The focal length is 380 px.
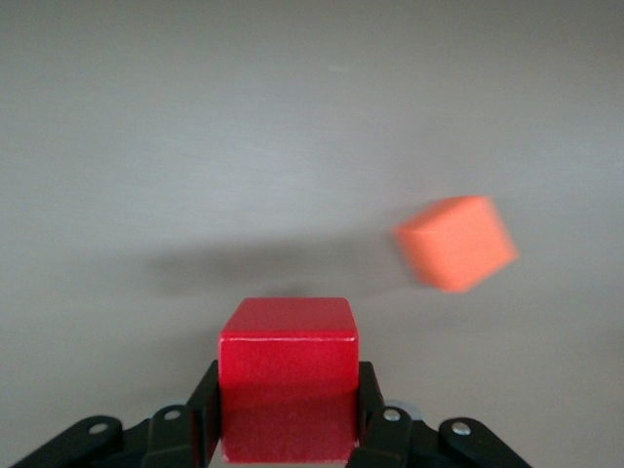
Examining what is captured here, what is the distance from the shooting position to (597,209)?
31.5cm

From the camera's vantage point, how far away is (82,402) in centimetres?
26.4

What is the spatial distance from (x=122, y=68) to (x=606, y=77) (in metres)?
0.376

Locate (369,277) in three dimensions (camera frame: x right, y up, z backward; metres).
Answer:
(0.041, -0.030, -0.289)

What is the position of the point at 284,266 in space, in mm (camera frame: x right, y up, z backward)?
(-23, -21, -279)

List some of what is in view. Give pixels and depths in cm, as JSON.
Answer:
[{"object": "red block", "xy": [287, 374], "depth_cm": 13.6}]

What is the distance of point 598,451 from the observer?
1.075 feet

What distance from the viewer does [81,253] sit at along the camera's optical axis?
0.846 feet

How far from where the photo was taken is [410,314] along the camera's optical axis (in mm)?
296

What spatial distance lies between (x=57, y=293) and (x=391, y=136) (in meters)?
0.263

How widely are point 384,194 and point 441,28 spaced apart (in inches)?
5.28

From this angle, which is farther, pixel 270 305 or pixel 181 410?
pixel 270 305

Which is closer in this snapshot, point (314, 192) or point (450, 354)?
point (314, 192)

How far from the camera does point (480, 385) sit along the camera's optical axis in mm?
308

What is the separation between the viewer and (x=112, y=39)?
0.831 ft

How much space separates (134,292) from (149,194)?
7.0 centimetres

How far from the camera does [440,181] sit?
293 mm

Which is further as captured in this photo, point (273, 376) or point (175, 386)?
point (175, 386)
